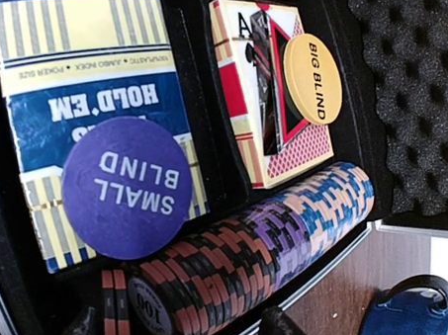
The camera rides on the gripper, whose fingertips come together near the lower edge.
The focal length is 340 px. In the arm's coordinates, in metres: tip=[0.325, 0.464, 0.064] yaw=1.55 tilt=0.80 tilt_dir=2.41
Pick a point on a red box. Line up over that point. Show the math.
Red box: at (266, 124)
Spot straight below the gripper: (176, 322)
Offset right in the image ≈ 0.059 m
Offset up in the image ≈ 0.071 m
Image right, in the arm's axes = (cos(yaw), sin(yaw)) = (cos(1.55), sin(1.55)) = (0.021, 1.000)
Image up, in the arm's axes = (-sin(yaw), cos(yaw)) = (-1.000, 0.021)
Move = offset right × image right + offset up × image up = 0.059 × (0.021, 1.000) + 0.071 × (-1.000, 0.021) = (-0.070, 0.060) m
New position = tip + move = (0.325, 0.464) + (-0.070, 0.060) = (0.255, 0.524) m
Length of the move = √((-0.070)² + 0.060²) = 0.092 m
Lined up already (within 0.02 m)? 0.092 ≥ 0.02, so no
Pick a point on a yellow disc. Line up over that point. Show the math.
Yellow disc: at (312, 79)
Spot straight below the gripper: (176, 322)
Offset right in the image ≈ 0.080 m
Offset up in the image ≈ 0.094 m
Image right, in the arm's axes = (cos(yaw), sin(yaw)) = (cos(1.55), sin(1.55)) = (0.021, 1.000)
Image up, in the arm's axes = (-sin(yaw), cos(yaw)) = (-1.000, 0.021)
Move = offset right × image right + offset up × image up = 0.080 × (0.021, 1.000) + 0.094 × (-1.000, 0.021) = (-0.092, 0.082) m
New position = tip + move = (0.325, 0.464) + (-0.092, 0.082) = (0.233, 0.546) m
Length of the move = √((-0.092)² + 0.082²) = 0.123 m
Lined up already (within 0.02 m)? 0.123 ≥ 0.02, so no
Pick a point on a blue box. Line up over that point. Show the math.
Blue box: at (88, 79)
Spot straight below the gripper: (176, 322)
Offset right in the image ≈ -0.024 m
Offset up in the image ≈ 0.078 m
Image right, in the arm's axes = (cos(yaw), sin(yaw)) = (cos(1.55), sin(1.55)) = (0.021, 1.000)
Image up, in the arm's axes = (-sin(yaw), cos(yaw)) = (-1.000, 0.021)
Move = offset right × image right + offset up × image up = -0.024 × (0.021, 1.000) + 0.078 × (-1.000, 0.021) = (-0.079, -0.022) m
New position = tip + move = (0.325, 0.464) + (-0.079, -0.022) = (0.246, 0.442) m
Length of the move = √((-0.079)² + (-0.022)²) = 0.082 m
Lined up already (within 0.02 m)? 0.082 ≥ 0.02, so no
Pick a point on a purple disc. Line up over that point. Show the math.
Purple disc: at (128, 188)
Spot straight below the gripper: (176, 322)
Offset right in the image ≈ -0.010 m
Offset up in the image ≈ 0.043 m
Image right, in the arm's axes = (cos(yaw), sin(yaw)) = (cos(1.55), sin(1.55)) = (0.021, 1.000)
Image up, in the arm's axes = (-sin(yaw), cos(yaw)) = (-1.000, 0.021)
Move = offset right × image right + offset up × image up = -0.010 × (0.021, 1.000) + 0.043 × (-1.000, 0.021) = (-0.043, -0.009) m
New position = tip + move = (0.325, 0.464) + (-0.043, -0.009) = (0.282, 0.455) m
Length of the move = √((-0.043)² + (-0.009)²) = 0.044 m
Lined up already (within 0.02 m)? 0.044 ≥ 0.02, so no
